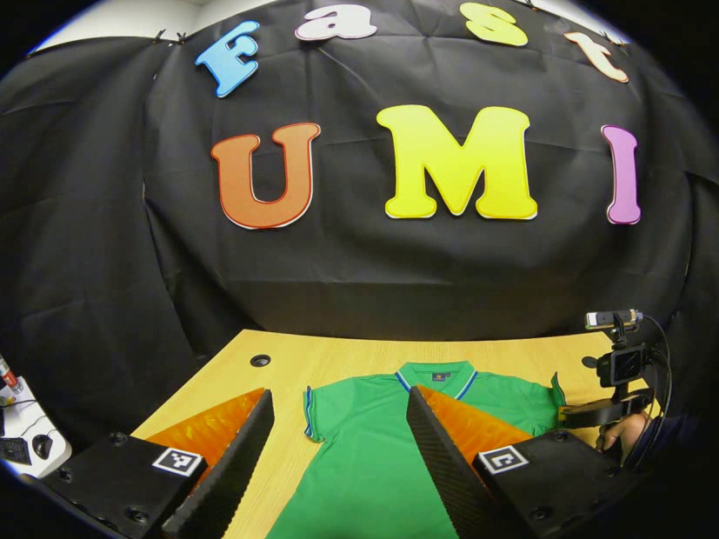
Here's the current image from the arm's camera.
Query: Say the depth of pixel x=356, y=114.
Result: Around 21.2 in.
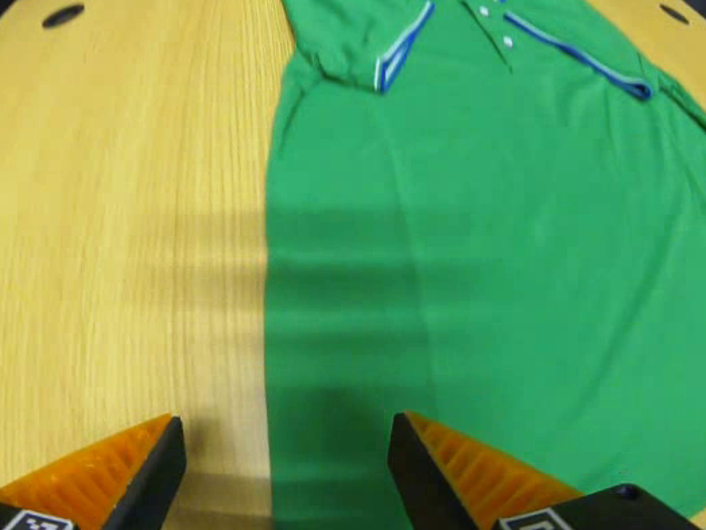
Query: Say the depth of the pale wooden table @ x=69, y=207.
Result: Around 8.7 in.
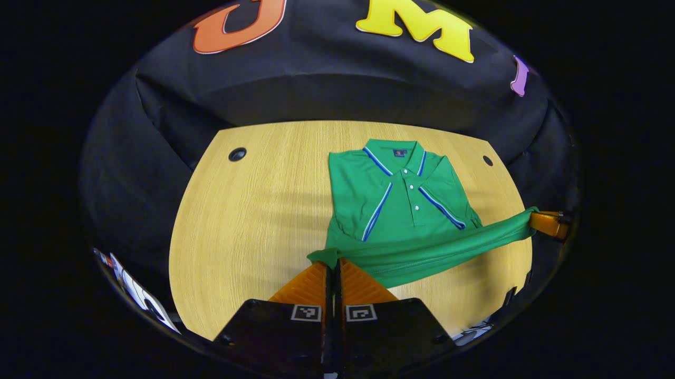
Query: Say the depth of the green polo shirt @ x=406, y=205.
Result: Around 13.0 in.
